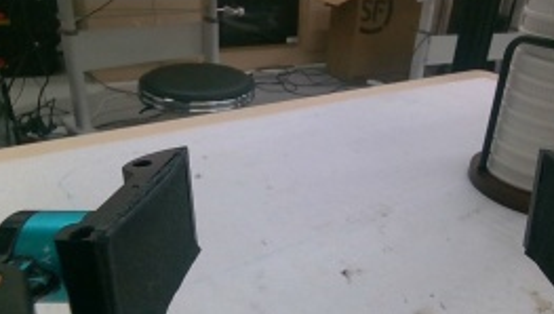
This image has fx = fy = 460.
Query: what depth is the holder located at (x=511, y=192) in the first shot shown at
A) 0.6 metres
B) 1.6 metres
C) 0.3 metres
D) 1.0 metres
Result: C)
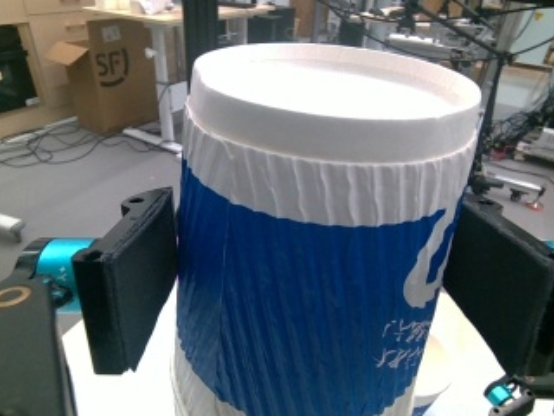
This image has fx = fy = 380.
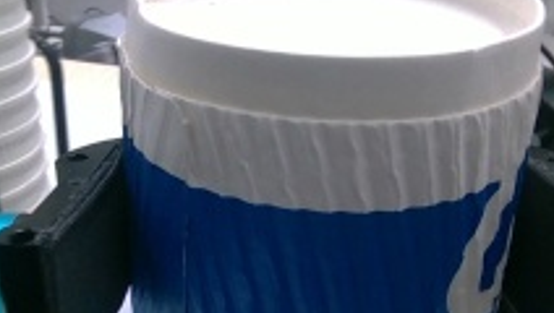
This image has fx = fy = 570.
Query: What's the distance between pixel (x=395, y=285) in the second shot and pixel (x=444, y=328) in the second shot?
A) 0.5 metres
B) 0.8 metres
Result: A)
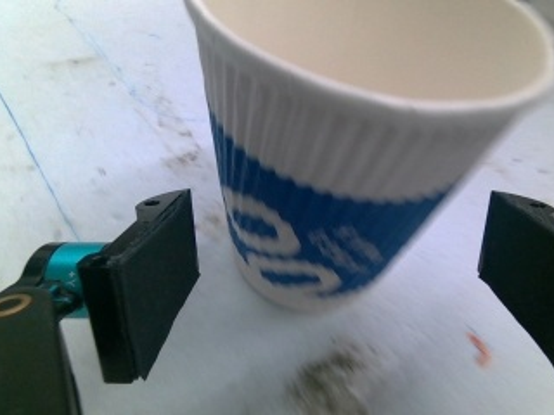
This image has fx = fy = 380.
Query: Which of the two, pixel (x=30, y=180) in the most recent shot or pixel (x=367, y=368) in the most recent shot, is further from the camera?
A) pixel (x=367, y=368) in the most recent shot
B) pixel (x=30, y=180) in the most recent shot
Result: B)
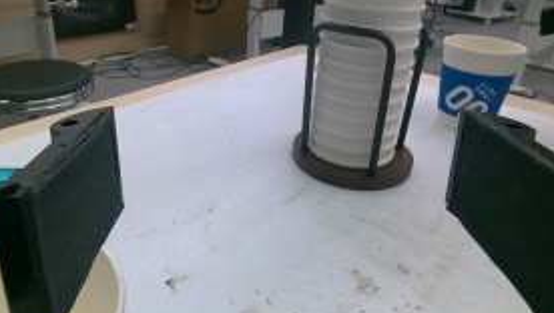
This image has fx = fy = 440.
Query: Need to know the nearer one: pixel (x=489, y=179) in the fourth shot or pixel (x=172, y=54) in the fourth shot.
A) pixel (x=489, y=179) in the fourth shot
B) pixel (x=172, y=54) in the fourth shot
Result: A)
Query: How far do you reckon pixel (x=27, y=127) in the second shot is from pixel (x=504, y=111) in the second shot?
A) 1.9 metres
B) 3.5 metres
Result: B)
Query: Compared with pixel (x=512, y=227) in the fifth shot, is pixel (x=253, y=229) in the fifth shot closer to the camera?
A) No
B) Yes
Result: A)
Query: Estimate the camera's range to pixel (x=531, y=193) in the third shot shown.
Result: 0.1 metres
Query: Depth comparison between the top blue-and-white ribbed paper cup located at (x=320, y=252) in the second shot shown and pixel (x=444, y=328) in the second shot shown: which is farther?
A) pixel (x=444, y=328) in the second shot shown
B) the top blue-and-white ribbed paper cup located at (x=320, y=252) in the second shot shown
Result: A)
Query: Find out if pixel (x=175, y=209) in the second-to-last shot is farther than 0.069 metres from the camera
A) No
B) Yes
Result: B)
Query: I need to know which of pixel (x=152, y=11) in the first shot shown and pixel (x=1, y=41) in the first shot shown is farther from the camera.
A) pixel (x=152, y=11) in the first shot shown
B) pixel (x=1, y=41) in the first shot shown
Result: B)
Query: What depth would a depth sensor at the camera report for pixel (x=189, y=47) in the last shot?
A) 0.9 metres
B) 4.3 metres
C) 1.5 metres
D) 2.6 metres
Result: D)
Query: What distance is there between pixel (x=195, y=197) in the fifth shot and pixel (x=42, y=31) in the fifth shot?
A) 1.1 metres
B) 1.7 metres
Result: B)
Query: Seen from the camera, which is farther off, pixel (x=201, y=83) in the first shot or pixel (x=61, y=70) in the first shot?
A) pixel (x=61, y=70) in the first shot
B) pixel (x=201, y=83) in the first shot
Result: A)
